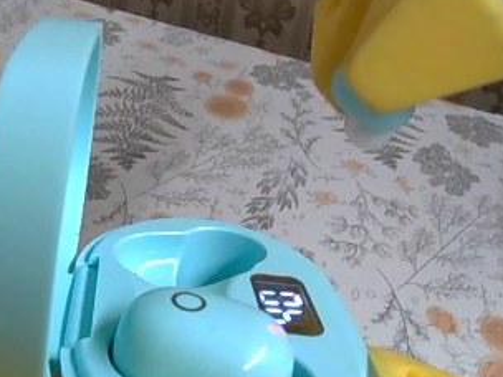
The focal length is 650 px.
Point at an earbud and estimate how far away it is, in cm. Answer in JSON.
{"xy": [186, 343], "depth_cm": 7.0}
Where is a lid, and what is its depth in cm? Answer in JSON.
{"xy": [23, 205], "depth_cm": 5.6}
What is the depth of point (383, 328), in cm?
41.6
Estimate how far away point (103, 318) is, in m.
0.08
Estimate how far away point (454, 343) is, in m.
0.41
